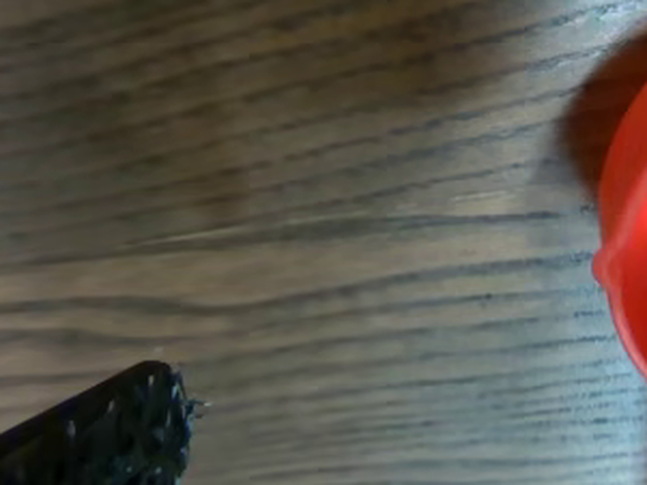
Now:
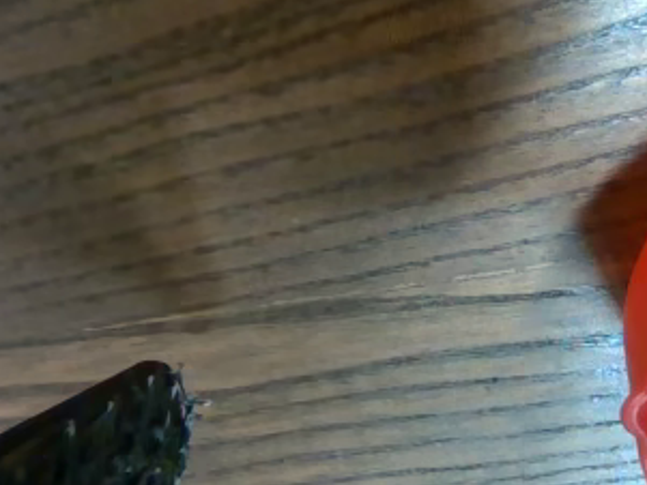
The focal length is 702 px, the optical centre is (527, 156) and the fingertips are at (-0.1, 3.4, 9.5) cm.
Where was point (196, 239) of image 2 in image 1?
[220, 162]
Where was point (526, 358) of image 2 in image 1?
[516, 276]
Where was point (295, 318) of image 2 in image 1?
[308, 237]
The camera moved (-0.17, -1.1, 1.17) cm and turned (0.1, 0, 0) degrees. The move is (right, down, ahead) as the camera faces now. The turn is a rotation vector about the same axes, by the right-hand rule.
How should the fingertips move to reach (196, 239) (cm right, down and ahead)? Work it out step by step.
In image 1: (220, 162)
Lens distortion: small
With the camera's turn undone = (220, 162) rotated by (-0.1, 0, 0) degrees = (220, 163)
Disparity in y = 163 - 239 = -76 px
Pixels from centre = 163 - 156 = 7 px
Depth = (focal length * move down - pixels from centre * move ahead) / disparity = (702 * (-1.1) - 7 * 1.17) / (-76) = (-772.2 - 8.19) / (-76) = -780.39 / (-76) = 10.3 cm
Right of the camera = (x - centre x) * depth / focal length = (196 - 527) * 10.3 / 702 = -4.9 cm
Down from the camera = (y - centre y) * depth / focal length = (239 - 156) * 10.3 / 702 = 1.2 cm
From the fingertips = (right, down, depth) - fingertips = (-4.9, 1.2, 10.3) - (-0.1, 3.4, 9.5) = (-4.8, -2.2, 0.8) cm
Between the fingers? no
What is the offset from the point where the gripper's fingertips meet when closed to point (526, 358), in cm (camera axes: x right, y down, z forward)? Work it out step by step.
In image 1: (516, 276)
Lens distortion: small
With the camera's turn undone = (516, 276) rotated by (-0.1, 0, 0) degrees = (516, 277)
Disparity in y = 277 - 358 = -81 px
Pixels from centre = 277 - 156 = 121 px
Depth = (focal length * move down - pixels from centre * move ahead) / disparity = (702 * (-1.1) - 121 * 1.17) / (-81) = (-772.2 - 141.57) / (-81) = -913.77 / (-81) = 11.3 cm
Right of the camera = (x - centre x) * depth / focal length = (526 - 527) * 11.3 / 702 = 0.0 cm
Down from the camera = (y - centre y) * depth / focal length = (358 - 156) * 11.3 / 702 = 3.3 cm
From the fingertips = (right, down, depth) - fingertips = (0.0, 3.3, 11.3) - (-0.1, 3.4, 9.5) = (0.1, -0.1, 1.8) cm
Between the fingers? no
